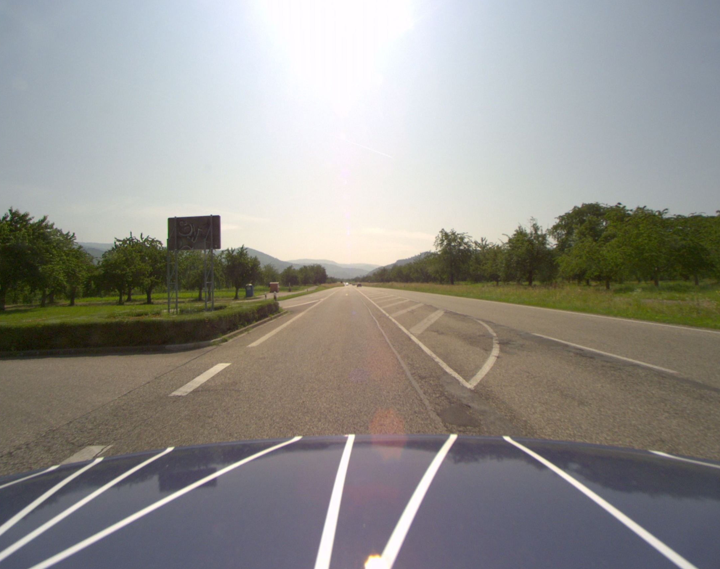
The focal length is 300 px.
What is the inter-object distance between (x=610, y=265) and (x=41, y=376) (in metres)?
30.0

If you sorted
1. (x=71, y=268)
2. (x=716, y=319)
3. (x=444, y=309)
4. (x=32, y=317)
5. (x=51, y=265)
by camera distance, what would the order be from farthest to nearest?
(x=71, y=268)
(x=51, y=265)
(x=32, y=317)
(x=444, y=309)
(x=716, y=319)

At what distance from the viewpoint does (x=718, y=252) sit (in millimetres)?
30562

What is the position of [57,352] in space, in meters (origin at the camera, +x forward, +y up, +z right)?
(7.43, -1.72, -7.65)

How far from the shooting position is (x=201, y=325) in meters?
7.71

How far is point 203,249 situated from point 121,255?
27389 millimetres

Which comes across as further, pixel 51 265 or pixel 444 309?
pixel 51 265

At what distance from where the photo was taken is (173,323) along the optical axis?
26.3 feet

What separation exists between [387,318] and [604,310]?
31.9 feet

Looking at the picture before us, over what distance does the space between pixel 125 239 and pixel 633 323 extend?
46420 mm

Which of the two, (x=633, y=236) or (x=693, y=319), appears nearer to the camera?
(x=693, y=319)

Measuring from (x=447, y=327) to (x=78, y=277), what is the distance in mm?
36892

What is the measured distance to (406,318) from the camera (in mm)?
13390

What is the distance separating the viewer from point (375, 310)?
17113mm

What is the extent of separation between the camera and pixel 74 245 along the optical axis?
104 feet

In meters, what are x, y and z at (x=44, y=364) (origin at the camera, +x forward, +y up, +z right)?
(6.82, -1.86, -7.34)

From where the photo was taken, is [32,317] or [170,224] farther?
[32,317]

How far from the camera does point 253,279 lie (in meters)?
46.4

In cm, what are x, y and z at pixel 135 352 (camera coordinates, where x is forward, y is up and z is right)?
(736, -169, -559)

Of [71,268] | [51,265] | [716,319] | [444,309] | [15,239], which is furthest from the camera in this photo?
[71,268]

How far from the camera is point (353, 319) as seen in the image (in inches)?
530

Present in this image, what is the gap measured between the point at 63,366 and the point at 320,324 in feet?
24.4

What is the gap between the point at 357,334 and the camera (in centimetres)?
959
